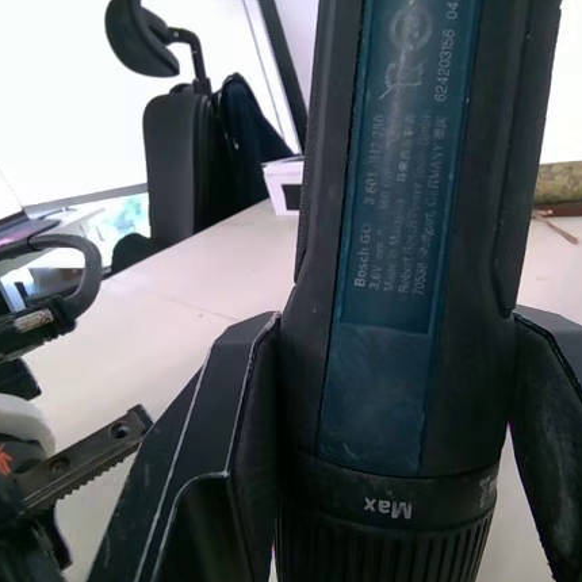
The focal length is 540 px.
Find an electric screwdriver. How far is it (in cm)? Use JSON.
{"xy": [432, 76], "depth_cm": 6.8}
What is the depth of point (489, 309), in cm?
7.4
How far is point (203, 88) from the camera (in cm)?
93.3
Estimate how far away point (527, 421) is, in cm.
7.8
